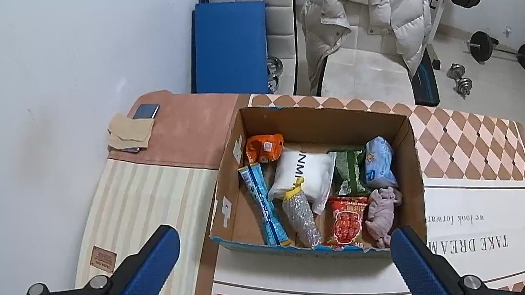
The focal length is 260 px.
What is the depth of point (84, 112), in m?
0.467
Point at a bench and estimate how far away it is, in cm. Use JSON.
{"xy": [366, 72], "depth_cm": 109.0}
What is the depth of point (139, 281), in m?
0.074
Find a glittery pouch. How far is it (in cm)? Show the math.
Location: (303, 215)
Opposite edges: (286, 218), (311, 210)
Size in the image = sqrt((311 - 286)^2 + (218 - 210)^2) = 26 px
Physical size ≈ 4.5 cm
Distance from the camera = focal length * physical size / size in the image = 260 * 4.5 / 26 = 45.0 cm
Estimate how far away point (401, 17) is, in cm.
96.3
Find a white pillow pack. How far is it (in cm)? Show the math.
Location: (307, 173)
Opposite edges: (276, 168), (331, 185)
Size in the image = sqrt((331 - 276)^2 + (185 - 168)^2) = 58 px
Physical size ≈ 10.6 cm
Distance from the camera = focal length * physical size / size in the image = 260 * 10.6 / 58 = 47.5 cm
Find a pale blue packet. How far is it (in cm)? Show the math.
Location: (381, 161)
Opposite edges: (363, 163), (392, 162)
Size in the image = sqrt((392 - 363)^2 + (163 - 162)^2) = 29 px
Physical size ≈ 5.5 cm
Distance from the camera = focal length * physical size / size in the image = 260 * 5.5 / 29 = 49.3 cm
